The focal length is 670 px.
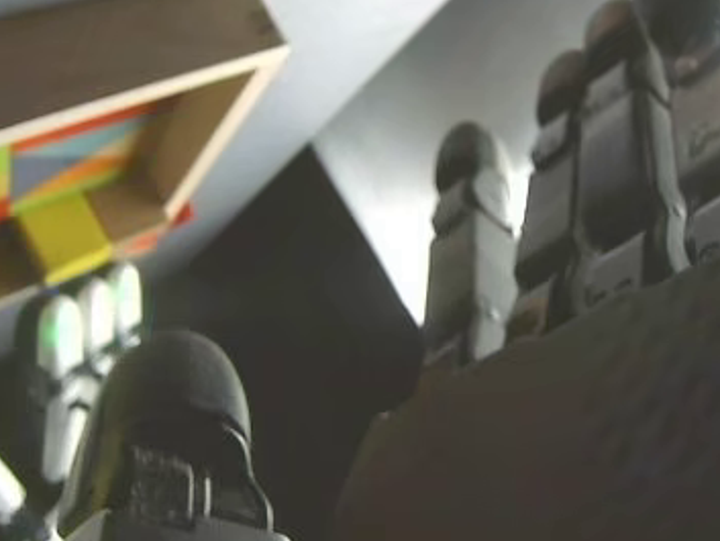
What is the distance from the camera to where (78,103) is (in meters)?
0.187

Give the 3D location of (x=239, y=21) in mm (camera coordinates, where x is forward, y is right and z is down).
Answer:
(211, -36, -76)

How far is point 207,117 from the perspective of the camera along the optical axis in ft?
0.896

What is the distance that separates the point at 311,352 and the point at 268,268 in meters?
0.116

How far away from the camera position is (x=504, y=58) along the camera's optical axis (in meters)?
0.516

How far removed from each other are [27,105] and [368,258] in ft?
2.003

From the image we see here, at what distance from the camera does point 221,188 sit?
1.745 ft

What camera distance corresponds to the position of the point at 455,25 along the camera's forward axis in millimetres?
528

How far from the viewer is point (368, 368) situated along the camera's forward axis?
844 mm

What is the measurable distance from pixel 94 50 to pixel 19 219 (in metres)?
0.171

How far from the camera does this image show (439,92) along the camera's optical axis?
587mm

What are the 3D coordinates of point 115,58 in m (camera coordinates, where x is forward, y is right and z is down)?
(0.194, -0.065, -0.058)

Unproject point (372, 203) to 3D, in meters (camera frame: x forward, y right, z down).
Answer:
(0.758, 0.014, -0.075)

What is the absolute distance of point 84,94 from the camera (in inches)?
7.42

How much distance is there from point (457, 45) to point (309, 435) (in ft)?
1.780

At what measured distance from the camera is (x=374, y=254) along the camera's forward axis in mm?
788
